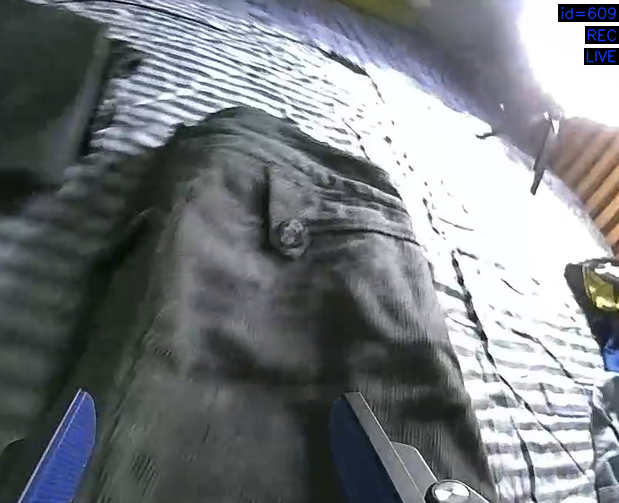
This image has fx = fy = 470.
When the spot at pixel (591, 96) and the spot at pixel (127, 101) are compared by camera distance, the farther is the spot at pixel (591, 96).
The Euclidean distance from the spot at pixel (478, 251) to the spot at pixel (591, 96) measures 51.5 cm.
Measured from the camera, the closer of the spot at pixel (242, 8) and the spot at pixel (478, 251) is the spot at pixel (478, 251).
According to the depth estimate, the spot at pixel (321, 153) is 35.9 cm from the camera.
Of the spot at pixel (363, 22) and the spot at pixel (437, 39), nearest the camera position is the spot at pixel (363, 22).
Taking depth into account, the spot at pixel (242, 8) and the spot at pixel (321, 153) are 55.4 cm apart.
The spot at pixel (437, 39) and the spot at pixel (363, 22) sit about 41.7 cm from each other.
